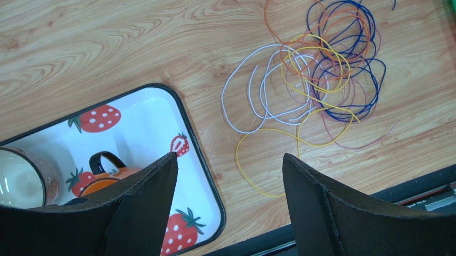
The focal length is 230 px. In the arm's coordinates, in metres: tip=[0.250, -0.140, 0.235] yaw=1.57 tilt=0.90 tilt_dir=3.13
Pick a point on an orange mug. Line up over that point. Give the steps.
Orange mug: pixel (107, 178)
Spot straight below the gripper: (229, 144)
Error right in the image ≈ -0.153 m
Error up in the image ≈ -0.041 m
Image right, in the arm's axes = (cos(yaw), sin(yaw)) = (cos(1.57), sin(1.57)) = (0.001, 1.000)
Image up, in the arm's axes = (-sin(yaw), cos(yaw)) = (-1.000, 0.001)
Move = error right × image right + error up × image up = -0.153 × (0.001, 1.000) + (-0.041) × (-1.000, 0.001) = (0.041, -0.153) m
Goal = tip + move = (0.250, -0.140) + (0.041, -0.153) = (0.291, -0.293) m
Length of the move = √(0.041² + (-0.153)²) = 0.158 m
Lined up before moving (within 0.02 m)? 0.158 ≥ 0.02, so no
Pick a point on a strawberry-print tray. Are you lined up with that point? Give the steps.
Strawberry-print tray: pixel (135, 126)
Spot straight below the gripper: (229, 144)
Error right in the image ≈ -0.151 m
Error up in the image ≈ 0.027 m
Image right, in the arm's axes = (cos(yaw), sin(yaw)) = (cos(1.57), sin(1.57)) = (0.001, 1.000)
Image up, in the arm's axes = (-sin(yaw), cos(yaw)) = (-1.000, 0.001)
Move = error right × image right + error up × image up = -0.151 × (0.001, 1.000) + 0.027 × (-1.000, 0.001) = (-0.027, -0.151) m
Goal = tip + move = (0.250, -0.140) + (-0.027, -0.151) = (0.223, -0.291) m
Length of the move = √((-0.027)² + (-0.151)²) = 0.153 m
Lined up (within 0.02 m)? 0.153 ≥ 0.02, so no
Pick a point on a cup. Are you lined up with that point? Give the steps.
Cup: pixel (29, 180)
Spot straight below the gripper: (229, 144)
Error right in the image ≈ -0.313 m
Error up in the image ≈ -0.059 m
Image right, in the arm's axes = (cos(yaw), sin(yaw)) = (cos(1.57), sin(1.57)) = (0.001, 1.000)
Image up, in the arm's axes = (-sin(yaw), cos(yaw)) = (-1.000, 0.001)
Move = error right × image right + error up × image up = -0.313 × (0.001, 1.000) + (-0.059) × (-1.000, 0.001) = (0.059, -0.313) m
Goal = tip + move = (0.250, -0.140) + (0.059, -0.313) = (0.309, -0.453) m
Length of the move = √(0.059² + (-0.313)²) = 0.319 m
Lined up (within 0.02 m)? 0.319 ≥ 0.02, so no
